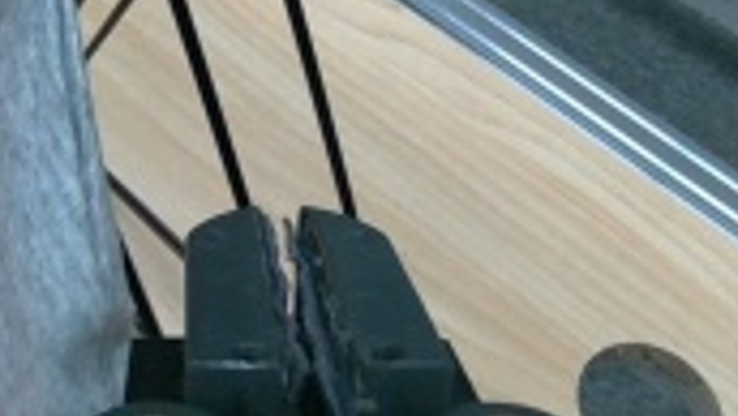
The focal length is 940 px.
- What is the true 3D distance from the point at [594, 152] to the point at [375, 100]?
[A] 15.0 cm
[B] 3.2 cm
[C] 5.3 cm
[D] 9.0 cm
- D
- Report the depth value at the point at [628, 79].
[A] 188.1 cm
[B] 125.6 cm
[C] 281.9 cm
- B
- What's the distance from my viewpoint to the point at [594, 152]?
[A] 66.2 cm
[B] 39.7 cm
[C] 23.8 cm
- B
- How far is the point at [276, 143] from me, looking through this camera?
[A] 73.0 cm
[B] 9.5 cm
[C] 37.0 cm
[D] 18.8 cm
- C
